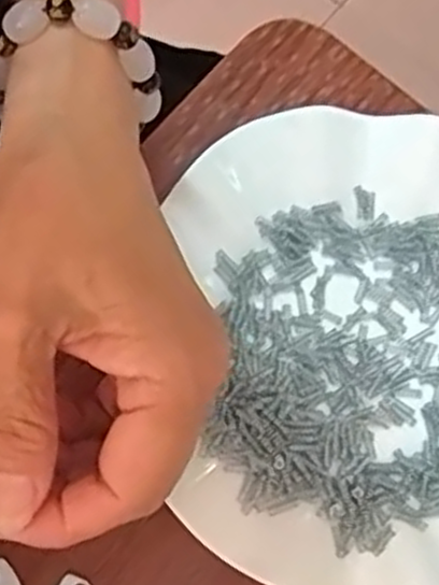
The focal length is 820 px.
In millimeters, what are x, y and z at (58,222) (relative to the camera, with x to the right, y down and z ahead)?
(-41, -18, 211)

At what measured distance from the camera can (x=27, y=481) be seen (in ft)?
0.716

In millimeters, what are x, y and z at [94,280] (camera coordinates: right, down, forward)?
(-33, -3, 212)

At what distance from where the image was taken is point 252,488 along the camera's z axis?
0.985 ft

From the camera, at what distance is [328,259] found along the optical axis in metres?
0.339

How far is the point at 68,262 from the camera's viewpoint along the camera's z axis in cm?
21.1

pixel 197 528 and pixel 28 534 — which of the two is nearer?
pixel 28 534

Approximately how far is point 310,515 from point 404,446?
4.7 cm

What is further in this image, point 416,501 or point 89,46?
point 416,501

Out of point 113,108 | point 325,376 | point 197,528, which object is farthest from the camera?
point 325,376

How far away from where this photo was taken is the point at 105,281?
0.697ft

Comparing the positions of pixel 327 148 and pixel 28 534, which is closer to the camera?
pixel 28 534

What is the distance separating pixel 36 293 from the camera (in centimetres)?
20.9

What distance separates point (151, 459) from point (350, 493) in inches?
4.66

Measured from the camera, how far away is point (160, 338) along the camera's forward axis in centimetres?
21.1

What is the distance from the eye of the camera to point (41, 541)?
221 millimetres

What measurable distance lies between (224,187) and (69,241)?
0.427ft

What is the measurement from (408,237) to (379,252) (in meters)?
0.013

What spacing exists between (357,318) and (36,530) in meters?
0.165

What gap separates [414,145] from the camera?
13.45 inches

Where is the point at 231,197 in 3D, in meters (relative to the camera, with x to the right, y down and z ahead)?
(0.004, -0.037, 0.332)

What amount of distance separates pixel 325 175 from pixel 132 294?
0.148 m

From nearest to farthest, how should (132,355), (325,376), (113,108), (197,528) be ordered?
(132,355), (113,108), (197,528), (325,376)
